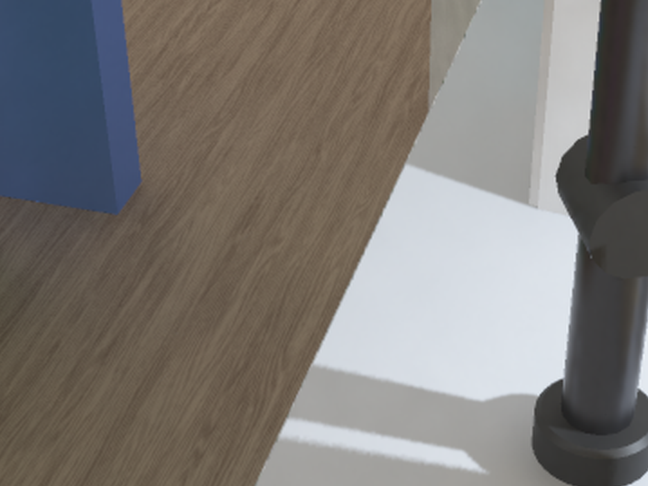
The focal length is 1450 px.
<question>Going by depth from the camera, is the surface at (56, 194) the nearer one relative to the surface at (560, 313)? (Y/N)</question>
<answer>N.</answer>
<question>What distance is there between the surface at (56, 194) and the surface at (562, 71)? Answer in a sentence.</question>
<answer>A straight line from the surface at (56, 194) to the surface at (562, 71) would be 171.1 cm long.</answer>
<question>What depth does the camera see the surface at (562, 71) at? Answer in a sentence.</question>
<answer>The distance between the camera and the surface at (562, 71) comes out to 108.0 cm.</answer>
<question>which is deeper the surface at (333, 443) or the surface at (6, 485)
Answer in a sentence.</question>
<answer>Of the surface at (333, 443) and the surface at (6, 485), the one with the larger depth is the surface at (6, 485).</answer>
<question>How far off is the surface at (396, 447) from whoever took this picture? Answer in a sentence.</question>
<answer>The picture puts the surface at (396, 447) at a depth of 94.3 cm.</answer>
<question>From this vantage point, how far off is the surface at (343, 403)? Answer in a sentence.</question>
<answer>The distance between the camera and the surface at (343, 403) comes out to 97.8 cm.</answer>
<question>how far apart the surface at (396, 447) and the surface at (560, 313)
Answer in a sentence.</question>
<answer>The Euclidean distance from the surface at (396, 447) to the surface at (560, 313) measures 18.4 cm.</answer>
